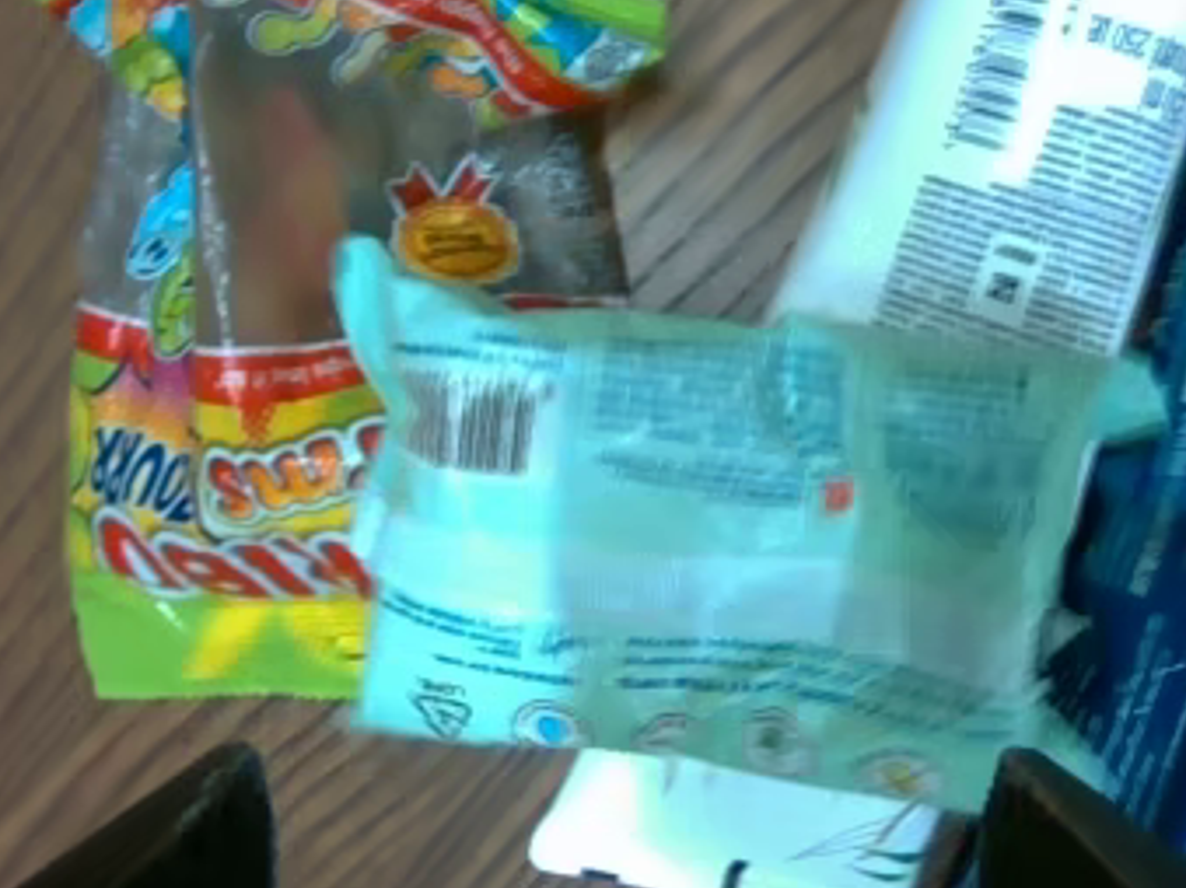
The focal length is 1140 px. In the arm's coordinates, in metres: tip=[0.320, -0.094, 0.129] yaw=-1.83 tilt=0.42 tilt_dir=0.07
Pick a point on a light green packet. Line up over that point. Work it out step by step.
Light green packet: at (718, 522)
Spot straight below the gripper: (694, 609)
Error right in the picture ≈ 0.004 m
Error up in the picture ≈ 0.013 m
Picture right, in the arm's axes = (cos(yaw), sin(yaw)) = (cos(-1.83), sin(-1.83)) = (-0.256, -0.967)
Picture up, in the arm's axes = (-sin(yaw), cos(yaw)) = (0.967, -0.256)
Move = error right × picture right + error up × picture up = 0.004 × (-0.256, -0.967) + 0.013 × (0.967, -0.256) = (0.012, -0.007) m
New position = tip + move = (0.320, -0.094) + (0.012, -0.007) = (0.332, -0.101) m
Length of the move = √(0.012² + (-0.007)²) = 0.014 m
Lined up before moving (within 0.02 m)? 0.014 < 0.02, so yes
